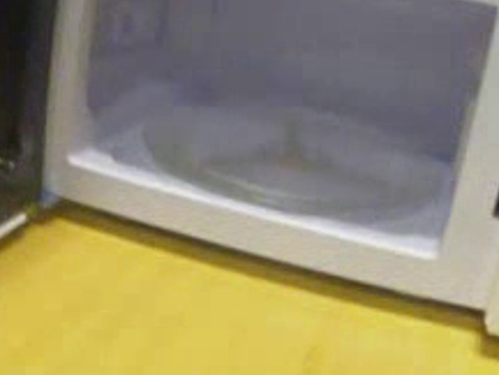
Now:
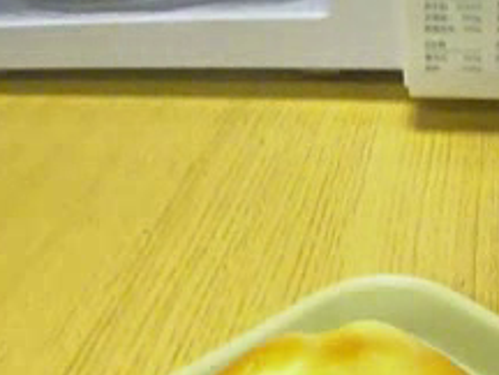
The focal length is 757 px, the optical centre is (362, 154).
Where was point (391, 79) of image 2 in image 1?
[473, 316]
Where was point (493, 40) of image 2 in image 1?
out of view
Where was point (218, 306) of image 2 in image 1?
out of view
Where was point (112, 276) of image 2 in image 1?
out of view
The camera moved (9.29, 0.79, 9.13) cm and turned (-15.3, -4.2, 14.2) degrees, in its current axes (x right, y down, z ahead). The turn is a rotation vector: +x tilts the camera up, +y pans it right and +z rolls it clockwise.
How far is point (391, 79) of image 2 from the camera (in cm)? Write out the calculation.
Match in image 1: (473, 316)
Lens distortion: too large to triangulate
Estimated depth ≈ 39.3 cm
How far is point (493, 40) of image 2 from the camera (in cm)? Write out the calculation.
Match in image 1: out of view, so can't triangulate
Estimated depth ≈ 32.7 cm
